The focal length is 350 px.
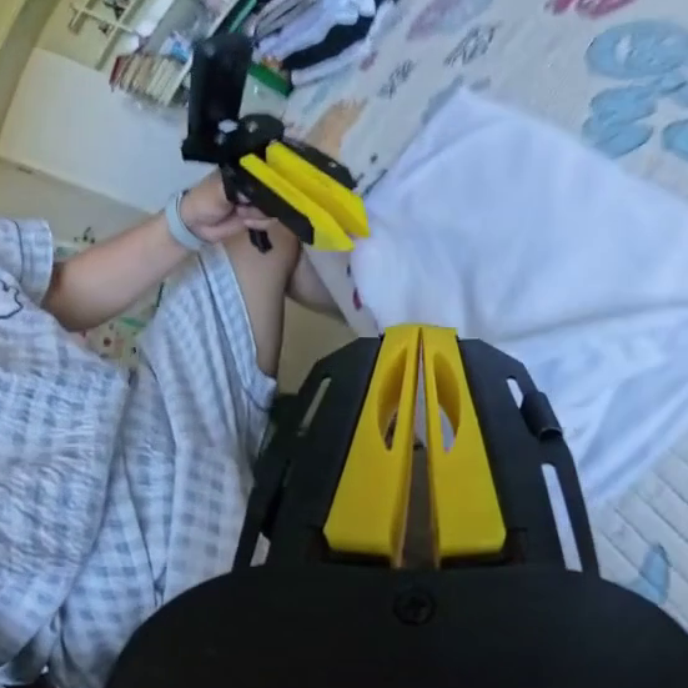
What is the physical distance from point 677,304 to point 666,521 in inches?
3.73

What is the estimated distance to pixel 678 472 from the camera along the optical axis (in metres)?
0.094

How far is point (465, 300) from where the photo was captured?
204mm

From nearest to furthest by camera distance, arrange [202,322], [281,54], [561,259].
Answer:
[561,259]
[202,322]
[281,54]

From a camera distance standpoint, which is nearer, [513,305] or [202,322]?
[513,305]

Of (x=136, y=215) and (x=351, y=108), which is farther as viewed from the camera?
(x=136, y=215)

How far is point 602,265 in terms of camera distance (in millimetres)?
138

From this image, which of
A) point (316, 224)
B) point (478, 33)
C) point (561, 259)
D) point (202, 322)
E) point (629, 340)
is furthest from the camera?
point (202, 322)

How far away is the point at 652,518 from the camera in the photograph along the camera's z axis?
9.7 centimetres

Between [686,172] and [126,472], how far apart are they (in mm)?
413

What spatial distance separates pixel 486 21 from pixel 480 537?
0.443 metres

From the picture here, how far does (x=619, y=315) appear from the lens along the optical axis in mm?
127

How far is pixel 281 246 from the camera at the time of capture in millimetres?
464

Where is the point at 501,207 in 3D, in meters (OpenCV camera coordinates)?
(0.096, -0.086, 0.195)

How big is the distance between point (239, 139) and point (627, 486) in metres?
0.323

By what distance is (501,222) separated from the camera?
192 millimetres

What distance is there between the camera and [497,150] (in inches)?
8.11

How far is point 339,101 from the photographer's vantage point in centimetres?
47.6

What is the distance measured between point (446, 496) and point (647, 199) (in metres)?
0.173

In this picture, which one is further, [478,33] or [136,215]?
[136,215]

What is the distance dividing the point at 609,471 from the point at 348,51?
0.700m

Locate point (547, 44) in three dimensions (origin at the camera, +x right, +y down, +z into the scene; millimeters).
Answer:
(151, -246, 188)

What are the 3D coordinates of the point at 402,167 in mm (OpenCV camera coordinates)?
(48, -157, 287)
